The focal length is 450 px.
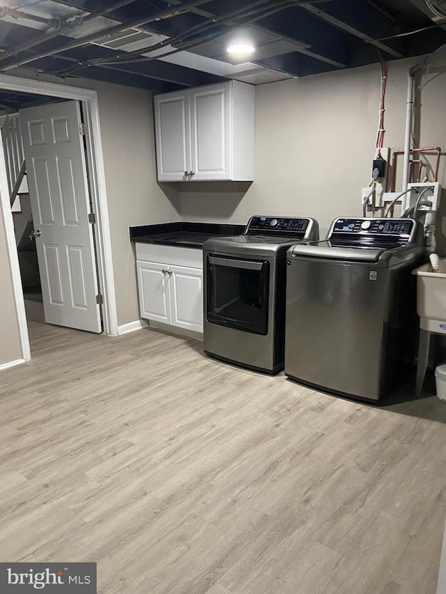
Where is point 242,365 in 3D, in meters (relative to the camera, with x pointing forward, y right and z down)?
(3.39, 0.14, 0.51)

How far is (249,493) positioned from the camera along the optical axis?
202cm

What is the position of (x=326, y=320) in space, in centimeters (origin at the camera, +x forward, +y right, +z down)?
(281, 64, 15)

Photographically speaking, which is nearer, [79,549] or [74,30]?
[79,549]

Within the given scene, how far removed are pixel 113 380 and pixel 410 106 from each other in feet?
8.97

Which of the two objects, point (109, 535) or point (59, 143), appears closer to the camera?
point (109, 535)

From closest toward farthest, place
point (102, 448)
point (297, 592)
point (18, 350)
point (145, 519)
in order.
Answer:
1. point (297, 592)
2. point (145, 519)
3. point (102, 448)
4. point (18, 350)

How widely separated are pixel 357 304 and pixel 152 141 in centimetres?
267

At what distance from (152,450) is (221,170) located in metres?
2.39

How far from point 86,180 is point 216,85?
1.36m

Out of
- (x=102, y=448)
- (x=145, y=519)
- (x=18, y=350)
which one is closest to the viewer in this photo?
(x=145, y=519)

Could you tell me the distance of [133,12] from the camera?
2.43 m

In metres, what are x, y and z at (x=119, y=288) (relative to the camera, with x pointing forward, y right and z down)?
(4.22, -0.97, -0.08)

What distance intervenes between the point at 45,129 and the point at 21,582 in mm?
3619

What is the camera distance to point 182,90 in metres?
3.92

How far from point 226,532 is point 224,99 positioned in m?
3.16

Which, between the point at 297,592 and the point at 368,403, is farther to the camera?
the point at 368,403

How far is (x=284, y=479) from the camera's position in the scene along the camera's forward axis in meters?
2.11

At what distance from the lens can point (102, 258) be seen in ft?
13.3

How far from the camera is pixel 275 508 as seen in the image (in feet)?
6.31

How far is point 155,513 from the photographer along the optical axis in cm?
190

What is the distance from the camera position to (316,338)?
2883 millimetres

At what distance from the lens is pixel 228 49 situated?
9.46ft
